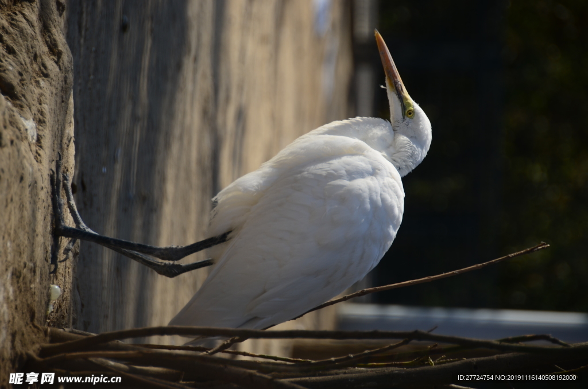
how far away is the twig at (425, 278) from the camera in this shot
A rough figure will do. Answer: 34 in
